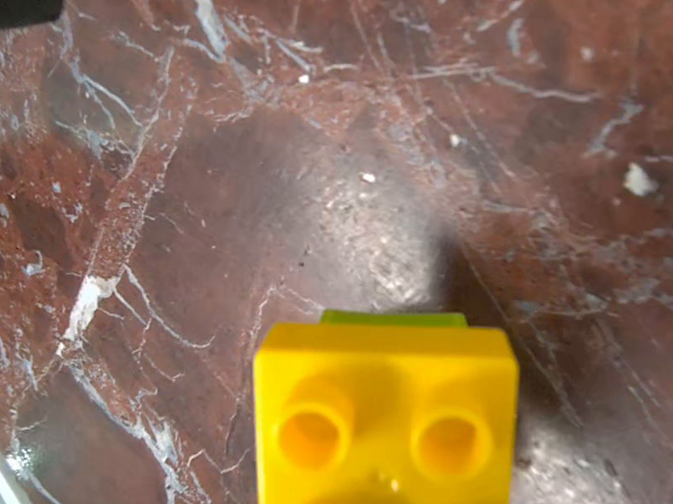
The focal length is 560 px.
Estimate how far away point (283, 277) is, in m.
0.169
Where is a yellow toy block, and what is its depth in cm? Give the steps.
Location: (383, 403)
Edges: (257, 462), (510, 471)
Apparent size = sqrt((510 - 257)^2 + (471 - 462)^2) = 253 px
Actual size: about 3.5 cm
Distance = focal length * actual size / apparent size = 560 * 3.5 / 253 = 7.7 cm
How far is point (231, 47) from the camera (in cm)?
16.1
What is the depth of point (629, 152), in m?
0.120
